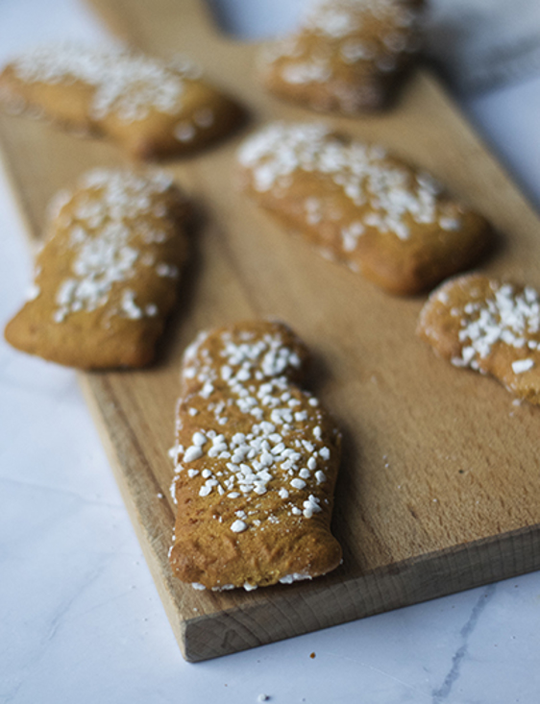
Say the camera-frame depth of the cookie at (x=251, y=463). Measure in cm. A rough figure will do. Approx. 29 cm.
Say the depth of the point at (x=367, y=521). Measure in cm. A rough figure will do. Approx. 29 cm.
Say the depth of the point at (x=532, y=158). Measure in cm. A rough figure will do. Approx. 39 cm.
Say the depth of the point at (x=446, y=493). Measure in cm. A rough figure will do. Approx. 29 cm.
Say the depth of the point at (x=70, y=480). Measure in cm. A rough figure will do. Approx. 32 cm.
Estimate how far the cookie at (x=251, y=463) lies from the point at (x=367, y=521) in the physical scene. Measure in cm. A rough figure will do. Approx. 3 cm.
